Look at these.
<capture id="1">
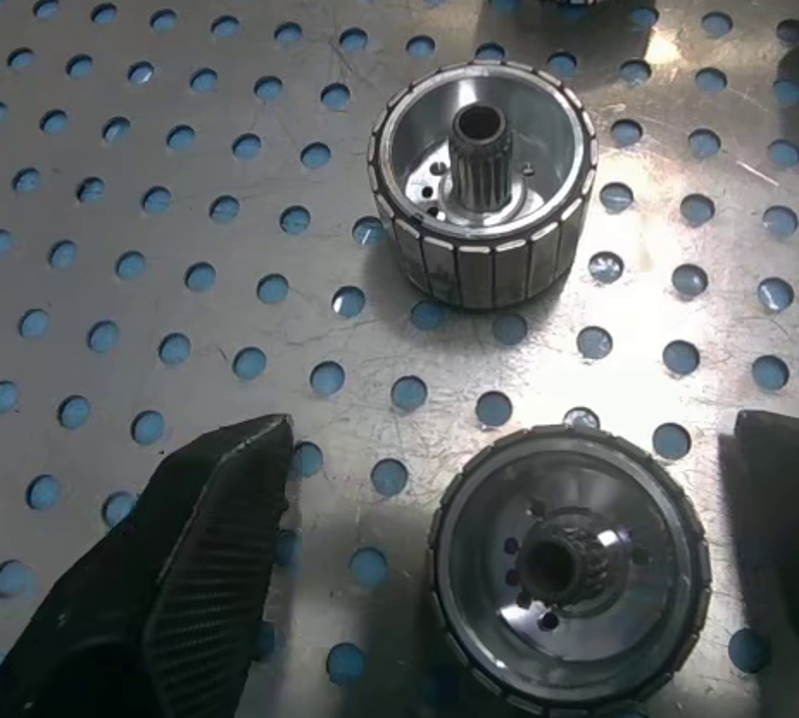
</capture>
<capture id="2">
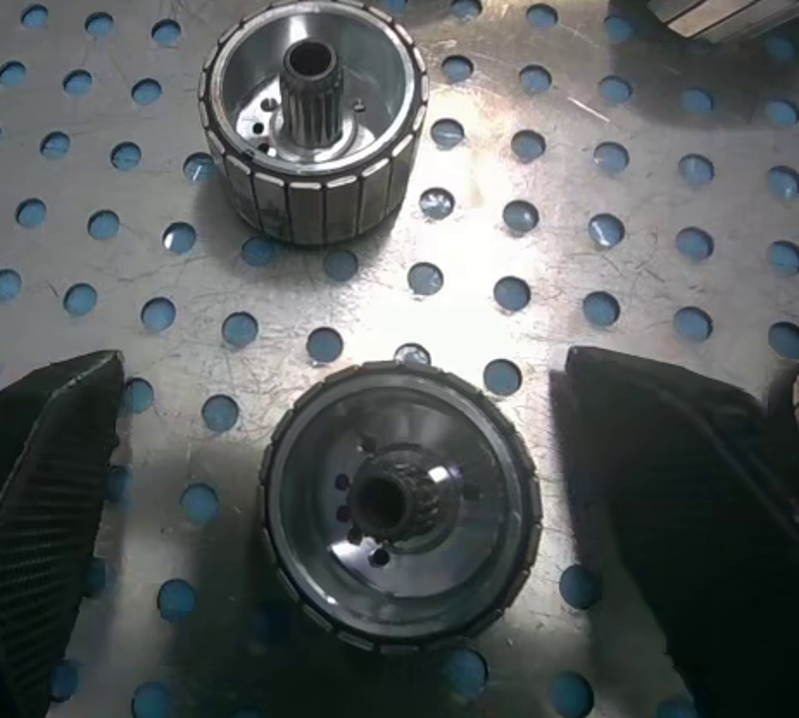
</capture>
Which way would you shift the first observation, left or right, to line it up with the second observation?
left
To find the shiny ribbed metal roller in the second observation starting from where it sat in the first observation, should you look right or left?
left
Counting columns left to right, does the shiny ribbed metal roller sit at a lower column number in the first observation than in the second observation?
no
